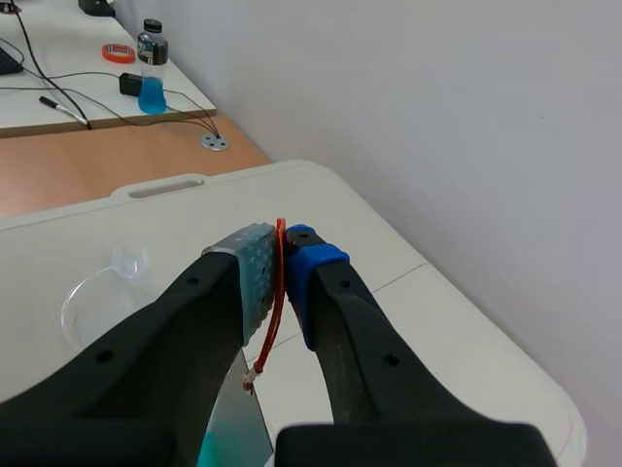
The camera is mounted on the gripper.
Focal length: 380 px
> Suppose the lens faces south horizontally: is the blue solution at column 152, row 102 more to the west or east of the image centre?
east
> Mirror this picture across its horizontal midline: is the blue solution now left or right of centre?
left
